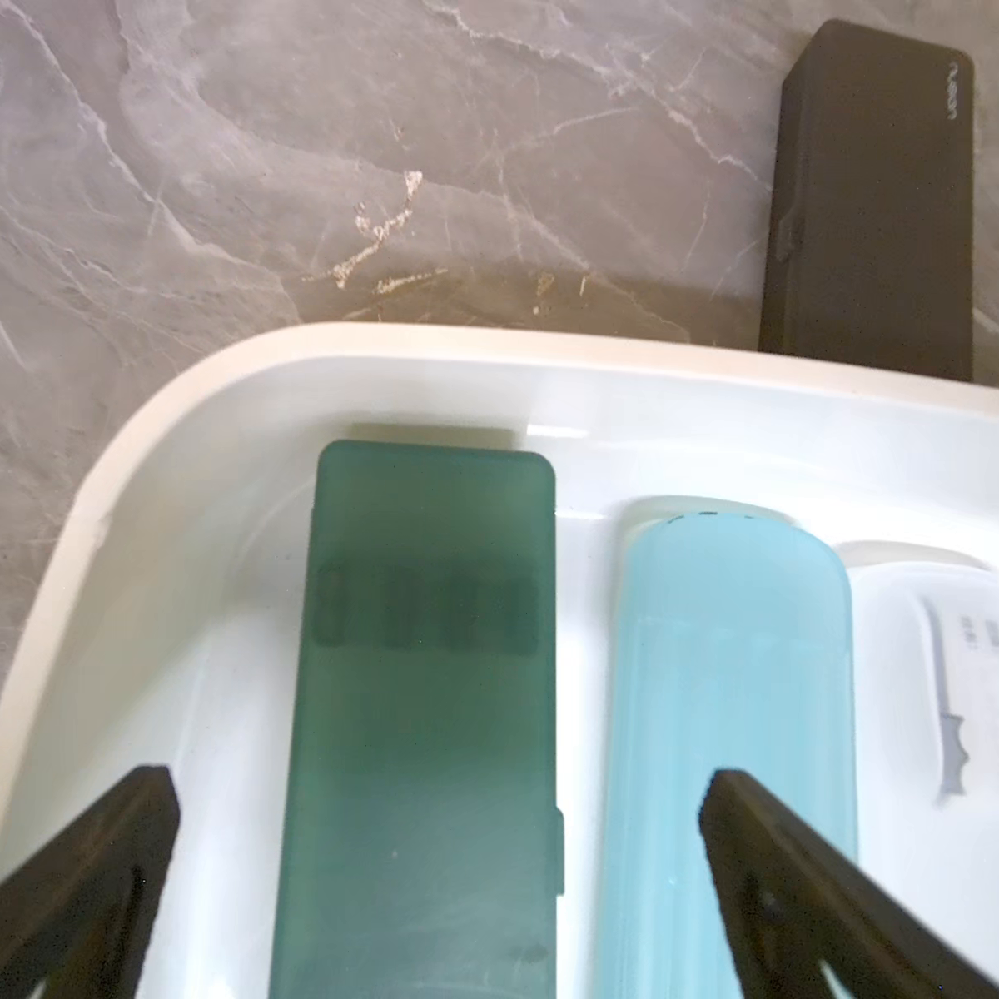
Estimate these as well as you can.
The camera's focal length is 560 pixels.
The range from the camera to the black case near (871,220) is 22 centimetres.
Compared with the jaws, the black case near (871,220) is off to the right.
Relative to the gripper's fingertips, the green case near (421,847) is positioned 0 centimetres left, 5 centimetres down and 2 centimetres forward.
